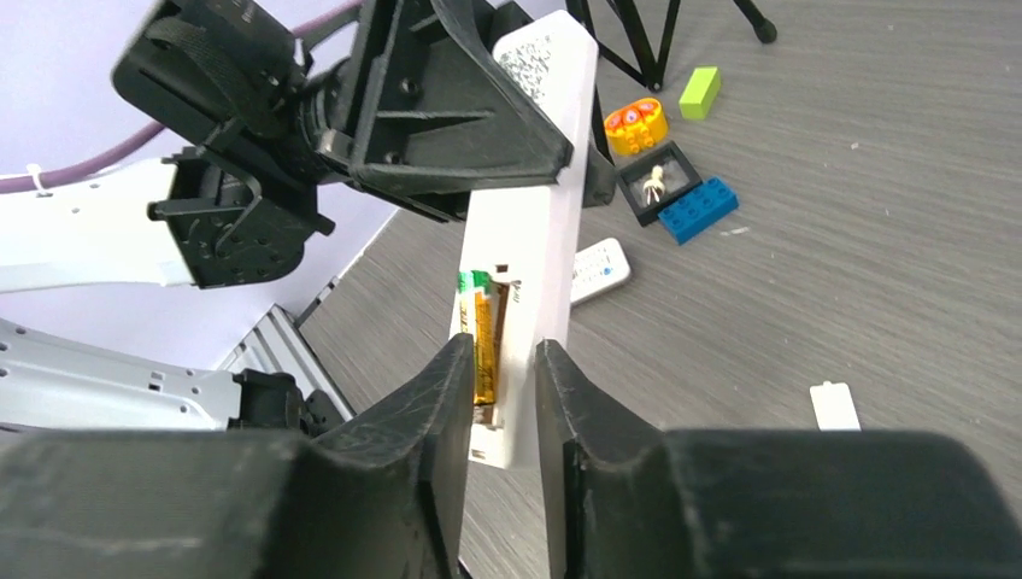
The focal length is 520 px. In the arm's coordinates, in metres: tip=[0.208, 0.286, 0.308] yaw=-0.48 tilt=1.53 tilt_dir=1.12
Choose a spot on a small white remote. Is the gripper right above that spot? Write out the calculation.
Small white remote: pixel (600, 269)
Spot straight below the gripper: (514, 360)
Offset right in the picture ≈ -0.050 m, after correcting for the viewing angle (in raw pixels, the point is right of the landing spot)
Offset up in the picture ≈ 0.233 m
Picture right, in the arm's axes = (cos(yaw), sin(yaw)) = (cos(-0.48), sin(-0.48)) = (0.887, -0.462)
Picture up, in the arm's axes = (-sin(yaw), cos(yaw)) = (0.462, 0.887)
Move = offset right × picture right + offset up × picture up = -0.050 × (0.887, -0.462) + 0.233 × (0.462, 0.887) = (0.063, 0.230) m
Target = tip + move = (0.208, 0.286) + (0.063, 0.230) = (0.271, 0.516) m
Distance to move = √(0.063² + 0.230²) = 0.238 m
Lined up (within 0.02 m)? 0.238 ≥ 0.02, so no
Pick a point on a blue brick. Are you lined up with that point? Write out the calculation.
Blue brick: pixel (698, 209)
Spot straight below the gripper: (514, 360)
Offset right in the picture ≈ 0.047 m
Offset up in the picture ≈ 0.268 m
Picture right, in the arm's axes = (cos(yaw), sin(yaw)) = (cos(-0.48), sin(-0.48)) = (0.887, -0.462)
Picture up, in the arm's axes = (-sin(yaw), cos(yaw)) = (0.462, 0.887)
Move = offset right × picture right + offset up × picture up = 0.047 × (0.887, -0.462) + 0.268 × (0.462, 0.887) = (0.166, 0.216) m
Target = tip + move = (0.208, 0.286) + (0.166, 0.216) = (0.374, 0.502) m
Distance to move = √(0.166² + 0.216²) = 0.272 m
Lined up (within 0.02 m)? 0.272 ≥ 0.02, so no
